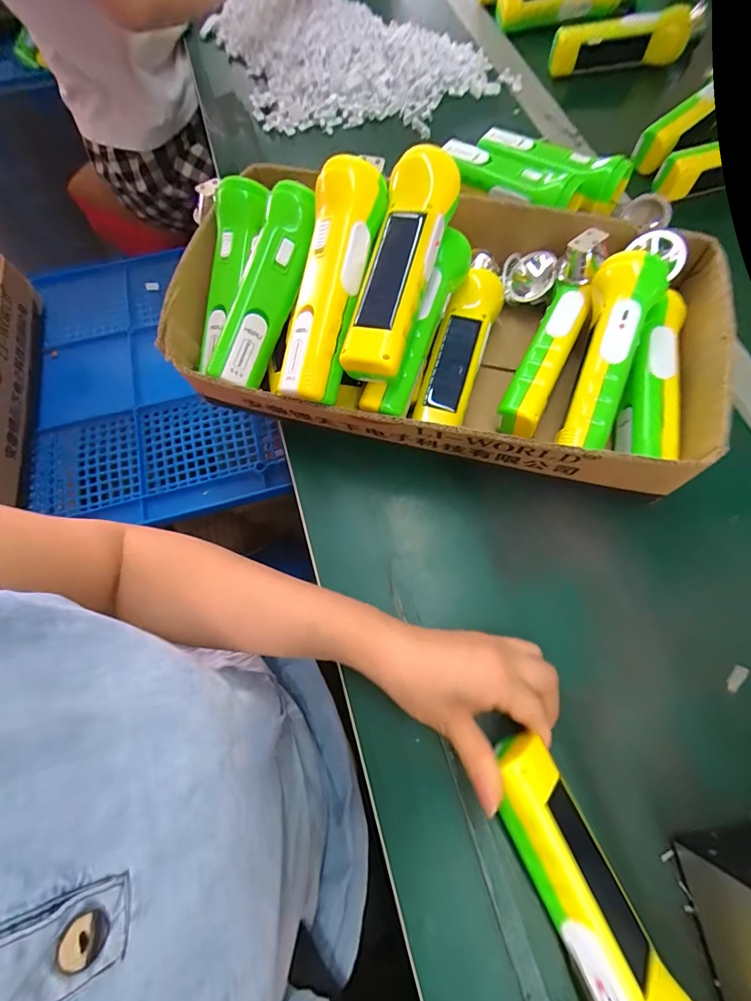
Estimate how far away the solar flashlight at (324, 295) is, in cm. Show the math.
Opposite edges: (359, 156), (310, 402)
True size ≈ 18.0 cm
Size in the image = sqrt((359 - 310)^2 + (402 - 156)^2) = 251 px
Focal length ≈ 420 px
Depth = focal length * true size / size in the image = 420 * 18.0 / 251 = 30.1 cm
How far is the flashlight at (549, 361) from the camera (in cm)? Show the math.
Opposite edges: (576, 286), (509, 434)
True size ≈ 13.3 cm
Size in the image = sqrt((576 - 509)^2 + (434 - 286)^2) = 162 px
Depth = focal length * true size / size in the image = 420 * 13.3 / 162 = 34.5 cm
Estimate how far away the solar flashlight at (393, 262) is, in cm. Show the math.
Opposite edges: (435, 145), (367, 381)
True size ≈ 17.6 cm
Size in the image = sqrt((435 - 367)^2 + (381 - 145)^2) = 246 px
Depth = focal length * true size / size in the image = 420 * 17.6 / 246 = 30.0 cm
